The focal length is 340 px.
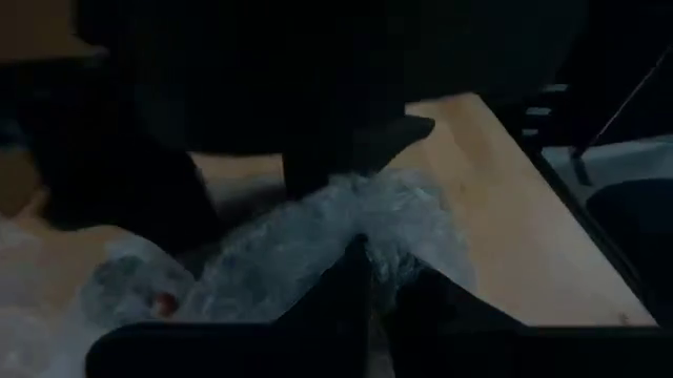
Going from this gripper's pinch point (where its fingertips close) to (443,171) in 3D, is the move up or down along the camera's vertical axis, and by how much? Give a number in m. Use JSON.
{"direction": "up", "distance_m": 0.039}

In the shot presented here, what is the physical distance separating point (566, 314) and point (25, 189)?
0.404 m

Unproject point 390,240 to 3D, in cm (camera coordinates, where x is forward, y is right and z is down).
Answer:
(10.0, 1.5, 1.4)

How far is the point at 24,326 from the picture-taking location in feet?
0.628

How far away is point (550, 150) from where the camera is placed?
5.712 ft

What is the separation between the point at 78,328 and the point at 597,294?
0.353m

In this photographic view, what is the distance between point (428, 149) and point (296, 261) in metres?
0.288

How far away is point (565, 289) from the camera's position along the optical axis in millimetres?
257

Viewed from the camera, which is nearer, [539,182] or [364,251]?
[364,251]

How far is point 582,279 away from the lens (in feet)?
0.873

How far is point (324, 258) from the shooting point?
3.92 inches

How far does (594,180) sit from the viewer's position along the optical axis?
1.612 metres

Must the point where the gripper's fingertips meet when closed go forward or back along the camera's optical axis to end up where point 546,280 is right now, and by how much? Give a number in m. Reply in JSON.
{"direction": "forward", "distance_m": 0.151}

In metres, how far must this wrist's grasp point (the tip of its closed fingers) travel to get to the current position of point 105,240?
0.214

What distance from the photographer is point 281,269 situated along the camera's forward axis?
0.099 meters

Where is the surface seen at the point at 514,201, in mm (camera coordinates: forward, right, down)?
(320, 166, 8)

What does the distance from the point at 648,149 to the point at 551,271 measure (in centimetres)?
221.3

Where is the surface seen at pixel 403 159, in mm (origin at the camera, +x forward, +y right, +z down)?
(342, 64, -33)

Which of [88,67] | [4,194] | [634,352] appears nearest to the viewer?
[634,352]

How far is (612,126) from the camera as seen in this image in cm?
165.8

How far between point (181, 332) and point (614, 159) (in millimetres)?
2258

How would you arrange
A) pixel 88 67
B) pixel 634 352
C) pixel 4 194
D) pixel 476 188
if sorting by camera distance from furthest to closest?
pixel 476 188 > pixel 4 194 > pixel 88 67 > pixel 634 352

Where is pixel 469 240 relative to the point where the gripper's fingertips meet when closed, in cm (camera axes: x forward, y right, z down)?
(16.9, 9.7, 2.1)

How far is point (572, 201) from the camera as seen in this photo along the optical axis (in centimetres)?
33.1

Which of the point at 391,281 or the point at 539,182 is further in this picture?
the point at 539,182

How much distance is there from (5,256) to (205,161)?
146mm

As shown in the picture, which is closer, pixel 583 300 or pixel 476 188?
pixel 583 300
